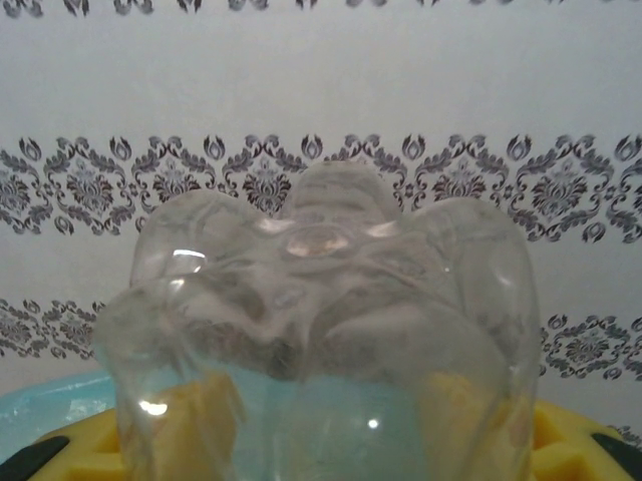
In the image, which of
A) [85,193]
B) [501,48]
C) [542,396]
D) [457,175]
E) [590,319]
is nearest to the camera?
[501,48]

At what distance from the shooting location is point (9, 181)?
10.27 inches

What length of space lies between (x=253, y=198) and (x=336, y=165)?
59 mm

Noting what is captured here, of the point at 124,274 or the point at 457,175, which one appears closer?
the point at 457,175

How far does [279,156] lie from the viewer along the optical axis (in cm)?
23.9

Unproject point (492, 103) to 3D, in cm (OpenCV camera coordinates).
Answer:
(9.3, -7.7, 21.3)

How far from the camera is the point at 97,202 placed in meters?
0.265

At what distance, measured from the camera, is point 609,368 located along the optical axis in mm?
313

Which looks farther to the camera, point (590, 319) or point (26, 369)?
point (26, 369)

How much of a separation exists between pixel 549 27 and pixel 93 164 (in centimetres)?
27.0

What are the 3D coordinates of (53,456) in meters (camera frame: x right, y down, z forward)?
(-0.043, 0.034, 0.062)

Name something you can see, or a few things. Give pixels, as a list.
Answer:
- clear bottle (321, 301)

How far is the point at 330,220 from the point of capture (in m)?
0.252

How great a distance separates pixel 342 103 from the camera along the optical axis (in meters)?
0.219

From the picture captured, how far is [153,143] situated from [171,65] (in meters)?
0.049

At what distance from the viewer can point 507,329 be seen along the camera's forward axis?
0.947 feet

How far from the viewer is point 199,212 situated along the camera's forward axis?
0.837ft

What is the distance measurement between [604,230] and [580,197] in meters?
0.031
